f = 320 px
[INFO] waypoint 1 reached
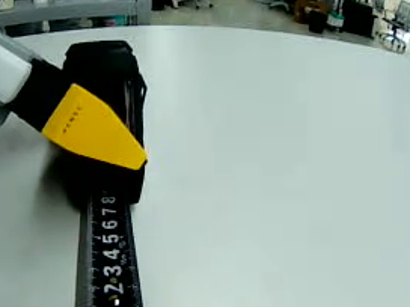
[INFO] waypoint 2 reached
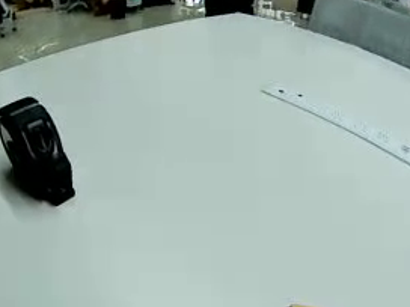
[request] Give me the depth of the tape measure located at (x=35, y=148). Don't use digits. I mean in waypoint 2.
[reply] ten inches
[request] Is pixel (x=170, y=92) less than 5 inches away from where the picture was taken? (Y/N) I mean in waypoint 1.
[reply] N
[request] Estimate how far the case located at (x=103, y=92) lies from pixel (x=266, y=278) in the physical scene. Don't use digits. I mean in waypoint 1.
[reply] five inches
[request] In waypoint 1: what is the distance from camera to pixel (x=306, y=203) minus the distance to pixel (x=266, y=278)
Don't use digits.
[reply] two inches
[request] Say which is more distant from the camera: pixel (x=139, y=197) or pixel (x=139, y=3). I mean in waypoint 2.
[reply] pixel (x=139, y=3)
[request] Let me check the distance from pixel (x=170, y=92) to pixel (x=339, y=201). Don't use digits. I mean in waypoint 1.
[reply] eight inches
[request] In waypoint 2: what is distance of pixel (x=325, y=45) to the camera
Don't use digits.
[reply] thirty-four inches
